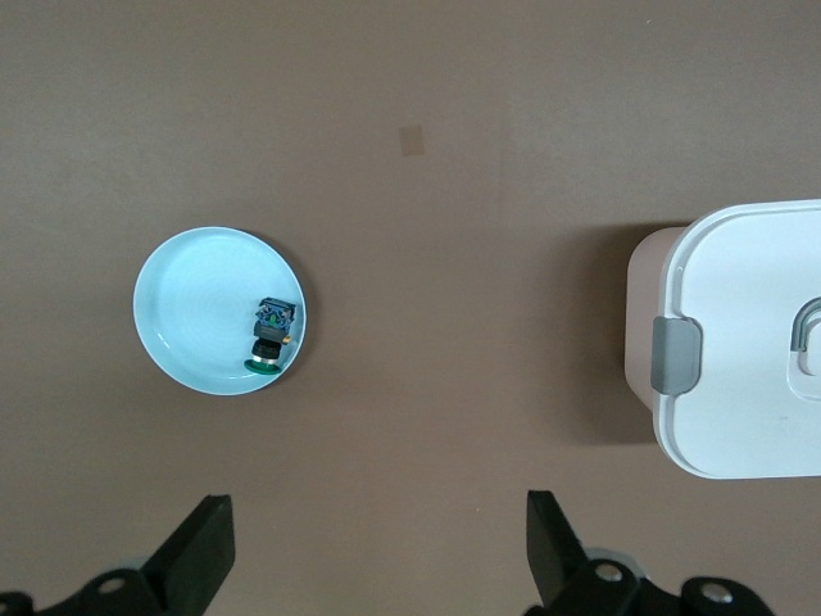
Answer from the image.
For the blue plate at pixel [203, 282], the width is 183 millimeters.
